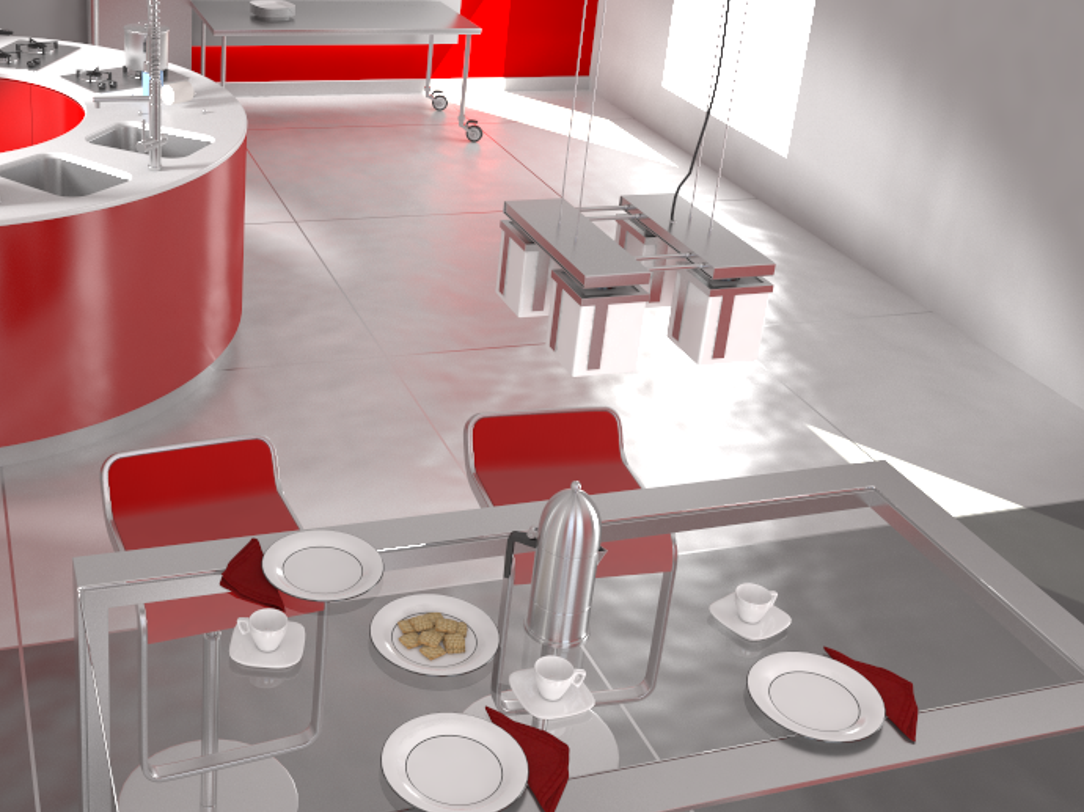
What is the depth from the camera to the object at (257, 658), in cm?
225.6
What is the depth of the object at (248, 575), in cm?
242.6
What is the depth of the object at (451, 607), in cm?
230.5
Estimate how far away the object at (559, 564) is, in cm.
230.4
